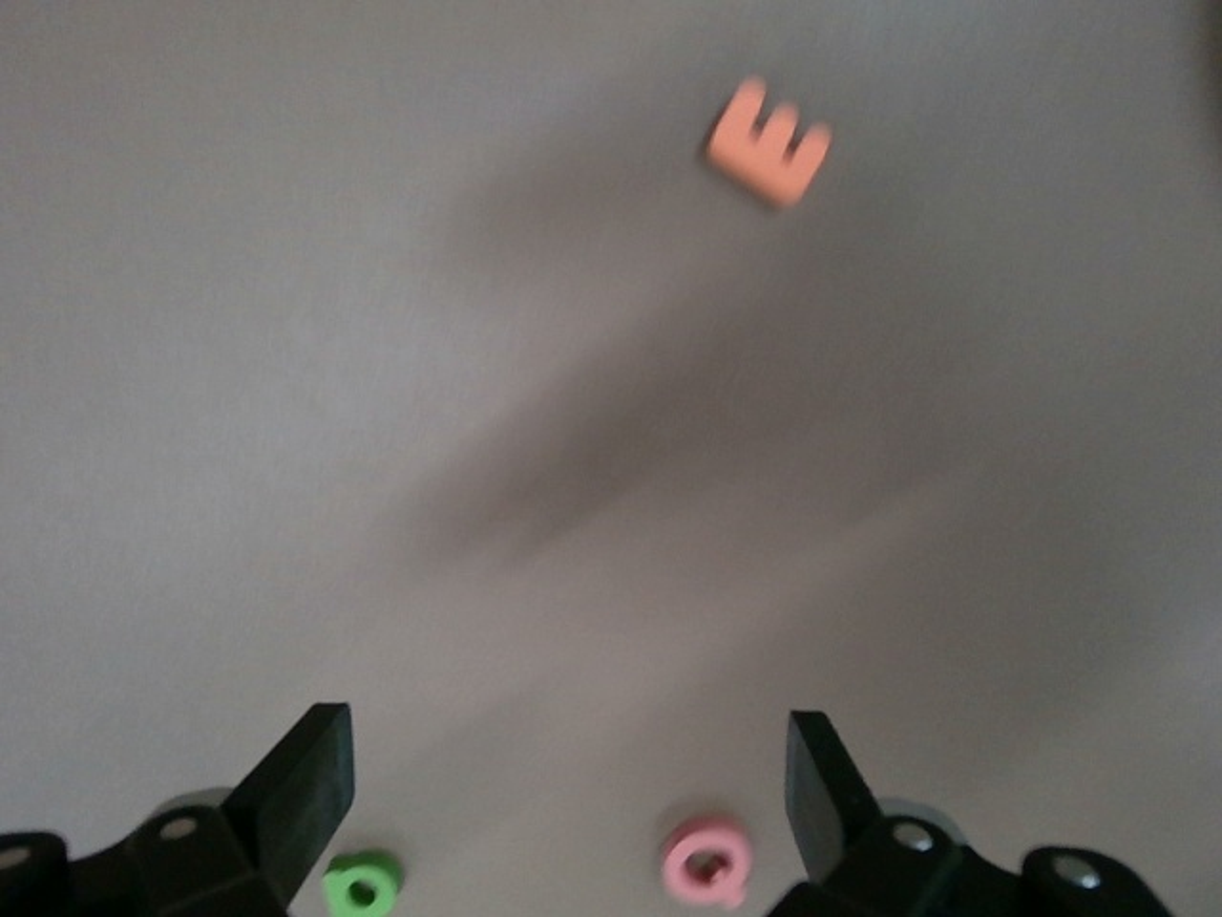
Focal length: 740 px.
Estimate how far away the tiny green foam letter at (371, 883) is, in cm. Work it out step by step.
Actual size ≈ 2.8 cm
Endpoints: (321, 883), (401, 883)
Size in pixels = 401 - 321 = 80 px
Distance = focal length * actual size / size in pixels = 740 * 2.8 / 80 = 25.9 cm
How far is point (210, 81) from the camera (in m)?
0.205
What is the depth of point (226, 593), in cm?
24.1
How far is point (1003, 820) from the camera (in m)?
0.289
